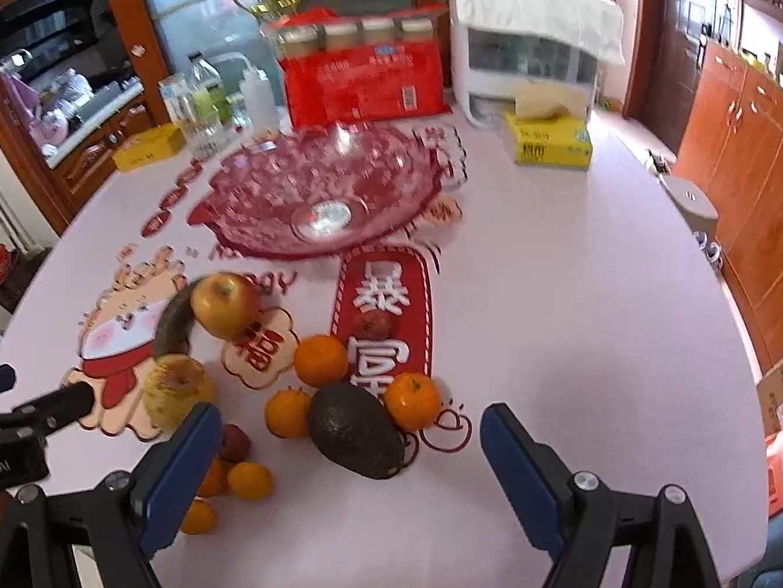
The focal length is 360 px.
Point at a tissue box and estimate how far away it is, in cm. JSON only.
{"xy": [547, 140], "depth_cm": 42.1}
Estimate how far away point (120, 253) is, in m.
0.475
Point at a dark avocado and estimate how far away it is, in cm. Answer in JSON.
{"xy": [356, 431], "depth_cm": 23.0}
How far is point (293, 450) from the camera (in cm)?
27.2
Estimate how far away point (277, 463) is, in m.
0.268
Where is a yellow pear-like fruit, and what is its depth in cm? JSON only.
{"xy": [176, 386], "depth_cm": 26.2}
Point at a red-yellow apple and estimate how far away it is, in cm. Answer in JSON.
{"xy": [225, 304], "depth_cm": 31.2}
